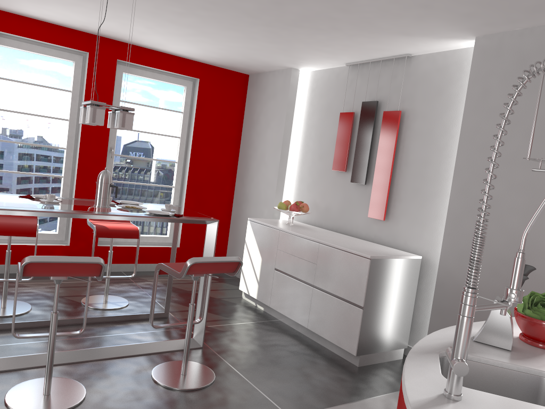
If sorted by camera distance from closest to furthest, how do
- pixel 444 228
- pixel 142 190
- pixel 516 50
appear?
1. pixel 516 50
2. pixel 444 228
3. pixel 142 190

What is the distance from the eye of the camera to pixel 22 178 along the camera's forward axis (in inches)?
196

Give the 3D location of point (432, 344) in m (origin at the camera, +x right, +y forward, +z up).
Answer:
(0.59, 1.73, -0.51)

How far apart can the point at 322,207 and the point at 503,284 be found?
2228 millimetres

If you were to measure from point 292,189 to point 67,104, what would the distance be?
8.72 ft

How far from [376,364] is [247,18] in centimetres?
295

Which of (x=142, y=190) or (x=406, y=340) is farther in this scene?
(x=142, y=190)

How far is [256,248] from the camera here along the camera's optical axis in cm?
489

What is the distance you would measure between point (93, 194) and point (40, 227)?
648 mm

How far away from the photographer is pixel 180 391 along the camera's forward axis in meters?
2.92

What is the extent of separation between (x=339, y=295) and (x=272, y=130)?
248cm

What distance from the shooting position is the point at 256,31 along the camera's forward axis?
13.5 feet

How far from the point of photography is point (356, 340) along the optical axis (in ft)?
11.9

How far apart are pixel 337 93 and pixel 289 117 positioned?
675mm

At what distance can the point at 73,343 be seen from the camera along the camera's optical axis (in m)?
3.41

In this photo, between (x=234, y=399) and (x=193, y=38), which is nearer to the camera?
(x=234, y=399)

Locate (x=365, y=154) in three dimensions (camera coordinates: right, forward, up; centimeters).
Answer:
(90, 455, 48)

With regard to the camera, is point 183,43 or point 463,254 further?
point 183,43

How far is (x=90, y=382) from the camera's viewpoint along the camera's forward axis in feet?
9.46

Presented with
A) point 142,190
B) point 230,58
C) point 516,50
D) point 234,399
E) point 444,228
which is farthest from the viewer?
point 142,190

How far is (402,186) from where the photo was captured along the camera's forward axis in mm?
4230

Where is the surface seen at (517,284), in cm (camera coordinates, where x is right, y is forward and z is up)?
(61, 118, -20)

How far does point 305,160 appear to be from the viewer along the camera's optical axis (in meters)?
5.41
